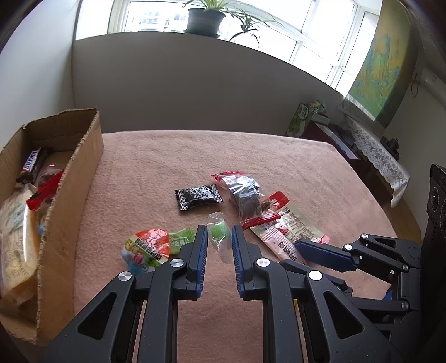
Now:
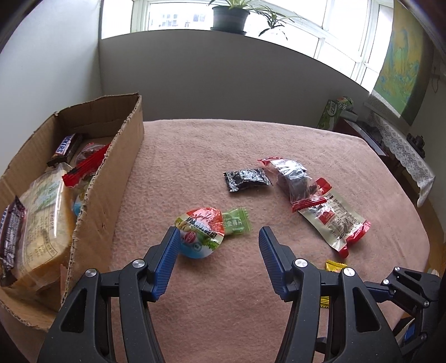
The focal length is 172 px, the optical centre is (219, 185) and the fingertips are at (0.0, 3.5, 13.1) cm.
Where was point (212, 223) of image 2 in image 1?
[158, 244]
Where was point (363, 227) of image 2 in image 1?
[321, 242]
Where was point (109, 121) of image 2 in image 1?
[71, 135]
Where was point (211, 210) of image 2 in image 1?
[159, 232]
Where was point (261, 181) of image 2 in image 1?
[211, 198]
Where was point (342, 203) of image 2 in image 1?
[299, 217]
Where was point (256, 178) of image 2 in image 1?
[206, 195]
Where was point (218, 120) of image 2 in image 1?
[177, 131]
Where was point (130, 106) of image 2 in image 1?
[89, 121]
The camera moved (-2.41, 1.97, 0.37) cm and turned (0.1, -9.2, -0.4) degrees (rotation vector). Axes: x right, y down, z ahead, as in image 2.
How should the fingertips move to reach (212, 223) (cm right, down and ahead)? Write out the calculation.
Same point in image 1: (158, 244)
Lens distortion: too large to triangulate
Depth by eye ≈ 13.3 cm
Right of the camera = (x - centre x) × depth / focal length = (212 - 219) × 13.3 / 172 = -0.5 cm
Down from the camera = (y - centre y) × depth / focal length = (223 - 185) × 13.3 / 172 = 2.9 cm
From the fingertips = (right, down, depth) - fingertips = (-0.5, 2.9, 13.3) - (0.0, 3.5, 13.1) = (-0.5, -0.6, 0.2) cm
Is that point where the fingertips would close? yes
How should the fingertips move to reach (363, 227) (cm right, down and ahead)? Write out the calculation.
Same point in image 1: (321, 242)
Lens distortion: large, but it mostly cancels out here
With the camera's turn undone = (321, 242) rotated by (-0.1, 9.2, 0.4) degrees = (362, 250)
Parallax in y = 250 - 227 = 23 px
Pixels from centre = 250 - 185 = 65 px
Depth = (focal length × move down - pixels from centre × move ahead) / parallax = (172 × 1.97 - 65 × 0.37) / 23 = (338.84 - 24.05) / 23 = 314.79 / 23 = 13.7 cm
Right of the camera ≈ 16.1 cm
Down from the camera ≈ 4.8 cm
From the fingertips = (right, down, depth) - fingertips = (16.1, 4.8, 13.7) - (0.0, 3.5, 13.1) = (16.1, 1.3, 0.6) cm
Is that point where the fingertips would close? no
